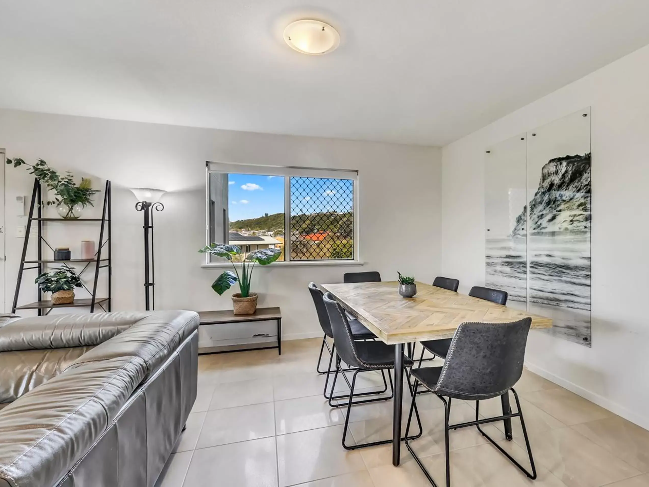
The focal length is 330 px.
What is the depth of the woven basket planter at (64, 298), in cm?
304.5
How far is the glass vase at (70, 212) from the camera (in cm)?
317.6
